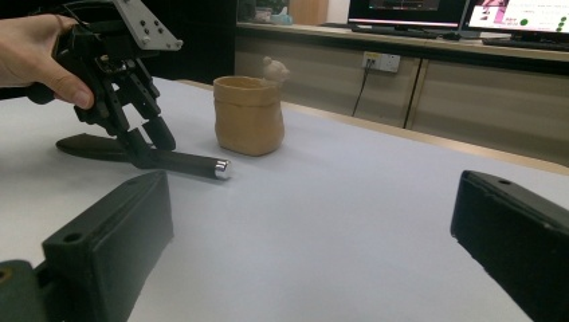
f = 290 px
Find the distance between the utensil at (188, 161) and the camera. I need it in meters.

Approx. 0.288 m

Find the distance between the spot at pixel (385, 278) and the camera. I need it in meters.

Approx. 0.192 m

Find the distance between the cup at (247, 117) and the camera. I need it in meters.

Approx. 0.318 m

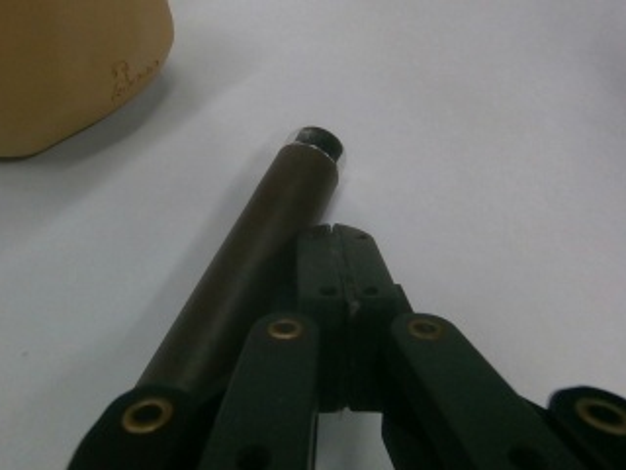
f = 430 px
Find the distance between the spot at pixel (102, 257) and the camera. I need it in meters.

Approx. 0.100 m

Find the distance between the spot at pixel (132, 324) and the camera. I need it in meters.

Approx. 0.094 m

Find the distance between the spot at pixel (106, 329) and the camera. I need it in meters.

Approx. 0.092 m

